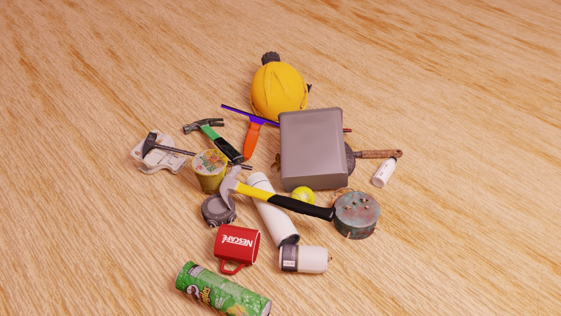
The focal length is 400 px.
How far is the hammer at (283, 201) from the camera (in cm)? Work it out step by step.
Opposite edges: (226, 175), (331, 221)
Actual size across the line of sight ≈ 29.7 cm
Apparent size = √((331 - 226)² + (221 - 175)²) = 115 px
Depth = focal length · actual size / apparent size = 400 · 29.7 / 115 = 103.3 cm
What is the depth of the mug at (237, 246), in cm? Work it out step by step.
Opposite edges: (233, 225), (233, 274)
Actual size across the line of sight ≈ 12.1 cm
Apparent size = 274 - 225 = 49 px
Depth = focal length · actual size / apparent size = 400 · 12.1 / 49 = 98.8 cm
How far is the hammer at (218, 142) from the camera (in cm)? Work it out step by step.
Opposite edges: (184, 125), (244, 161)
Actual size across the line of sight ≈ 21.3 cm
Apparent size = √((244 - 184)² + (161 - 125)²) = 70 px
Depth = focal length · actual size / apparent size = 400 · 21.3 / 70 = 121.7 cm
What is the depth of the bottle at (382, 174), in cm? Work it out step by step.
Opposite edges: (395, 157), (375, 186)
Actual size across the line of sight ≈ 10.5 cm
Apparent size = √((395 - 375)² + (186 - 157)²) = 35 px
Depth = focal length · actual size / apparent size = 400 · 10.5 / 35 = 120.0 cm
